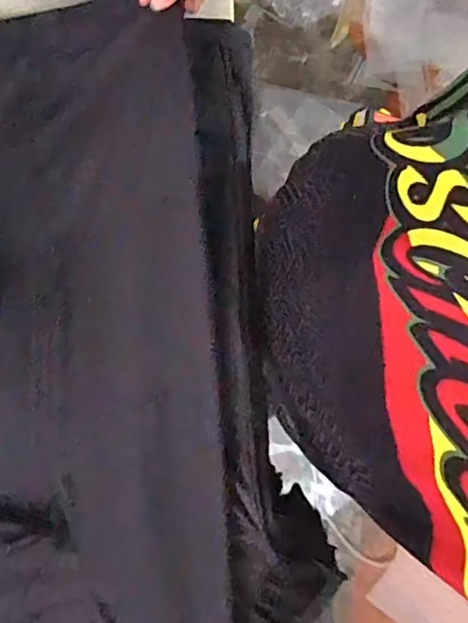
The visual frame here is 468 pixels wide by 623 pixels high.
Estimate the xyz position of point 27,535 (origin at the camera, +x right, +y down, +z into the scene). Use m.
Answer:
(-0.189, 0.189, 0.541)

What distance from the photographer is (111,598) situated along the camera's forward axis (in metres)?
0.552

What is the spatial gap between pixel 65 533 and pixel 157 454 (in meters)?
0.104

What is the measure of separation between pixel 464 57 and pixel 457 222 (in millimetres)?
1352

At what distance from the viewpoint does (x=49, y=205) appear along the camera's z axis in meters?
0.568

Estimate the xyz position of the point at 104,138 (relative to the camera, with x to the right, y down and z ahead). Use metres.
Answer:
(-0.140, -0.190, 0.562)

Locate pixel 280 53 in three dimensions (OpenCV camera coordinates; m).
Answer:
(0.123, -0.681, 1.351)

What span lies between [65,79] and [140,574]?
1.547 ft

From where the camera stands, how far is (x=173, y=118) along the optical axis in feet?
1.836

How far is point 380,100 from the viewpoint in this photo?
4.480 ft

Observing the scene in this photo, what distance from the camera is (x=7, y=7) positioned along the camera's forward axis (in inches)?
21.18

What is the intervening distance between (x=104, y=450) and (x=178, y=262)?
20.2 cm

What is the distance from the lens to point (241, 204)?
546 millimetres

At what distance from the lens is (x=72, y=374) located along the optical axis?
1.899ft

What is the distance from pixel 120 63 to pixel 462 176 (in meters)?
0.401

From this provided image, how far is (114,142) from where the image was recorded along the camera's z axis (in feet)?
1.855

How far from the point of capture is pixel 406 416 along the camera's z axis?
320 mm
